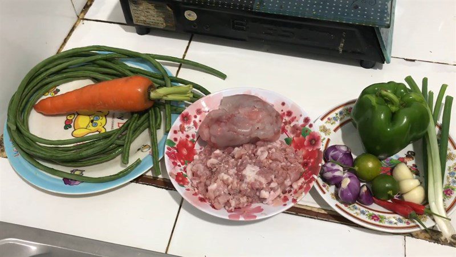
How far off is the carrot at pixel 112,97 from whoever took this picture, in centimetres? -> roughly 78.3 centimetres
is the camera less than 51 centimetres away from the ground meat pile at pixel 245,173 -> no
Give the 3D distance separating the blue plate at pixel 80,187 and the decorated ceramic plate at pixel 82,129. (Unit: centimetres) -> roughly 10.2 centimetres
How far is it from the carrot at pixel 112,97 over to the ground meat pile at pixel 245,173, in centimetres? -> roughly 21.3 centimetres
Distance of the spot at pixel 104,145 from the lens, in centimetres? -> roughly 75.6 centimetres
